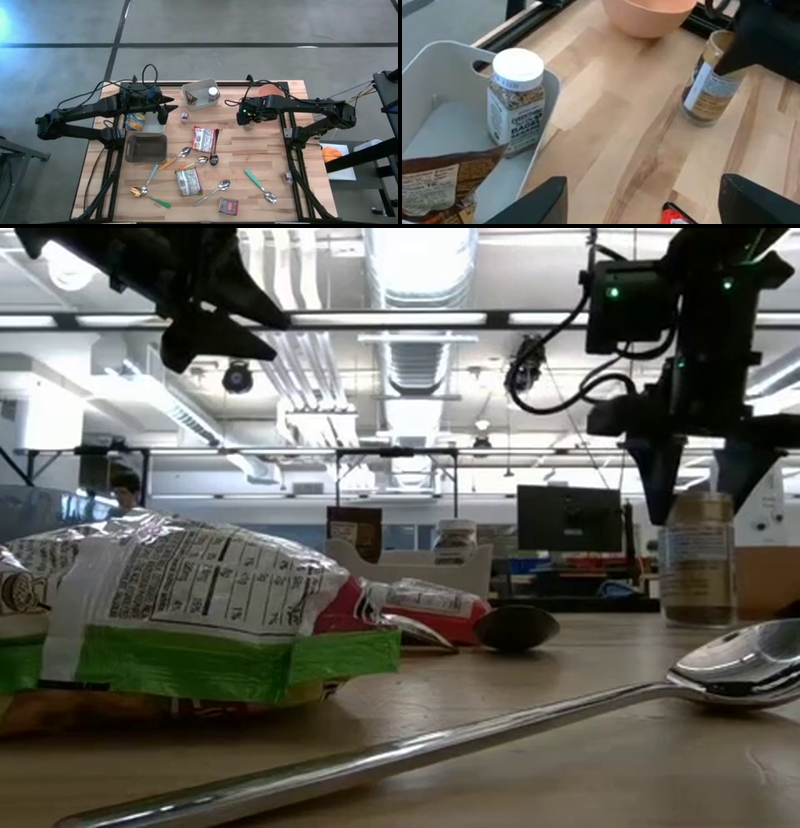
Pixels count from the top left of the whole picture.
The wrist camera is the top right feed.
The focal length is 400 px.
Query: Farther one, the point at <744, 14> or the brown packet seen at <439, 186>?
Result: It would be the point at <744, 14>.
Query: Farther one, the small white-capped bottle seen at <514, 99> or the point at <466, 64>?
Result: It would be the point at <466, 64>.
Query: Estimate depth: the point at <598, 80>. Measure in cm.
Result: Looks like 53.8 centimetres.
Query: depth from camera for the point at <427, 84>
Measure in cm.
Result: 40.8 centimetres, roughly.
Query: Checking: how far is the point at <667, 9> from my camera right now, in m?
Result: 0.647 metres, roughly.
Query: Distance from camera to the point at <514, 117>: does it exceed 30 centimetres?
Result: Yes
